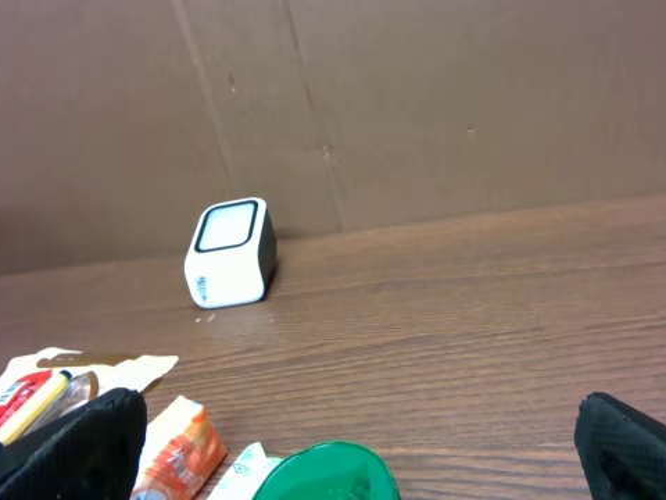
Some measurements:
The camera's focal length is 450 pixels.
The spot at pixel <600, 360> is less than 10 centimetres from camera, true?
Options: Yes | No
No
What is the depth value of the spot at pixel <514, 397>?
Options: 30.8 centimetres | 21.4 centimetres | 14.8 centimetres | 44.4 centimetres
30.8 centimetres
I'd like to know how much farther the spot at pixel <113, 21> is than the spot at pixel <612, 449> from where the camera is.
Options: 73.2 centimetres | 144.6 centimetres | 52.0 centimetres | 102.8 centimetres
52.0 centimetres
is the spot at pixel <6, 409> behind the spot at pixel <133, 154> depth-wise
Options: Yes | No
No
Measure the straight-line distance from the spot at pixel <514, 397> to the spot at pixel <612, 449>.
Options: 172.3 centimetres | 47.8 centimetres | 25.1 centimetres | 90.7 centimetres
25.1 centimetres
Depth reading at the spot at pixel <32, 310>?
Options: 93.3 centimetres | 47.1 centimetres | 66.3 centimetres
66.3 centimetres
How far is the spot at pixel <600, 360> from the spot at pixel <133, 154>?
Options: 65.0 centimetres | 399.2 centimetres | 218.0 centimetres | 119.0 centimetres
65.0 centimetres
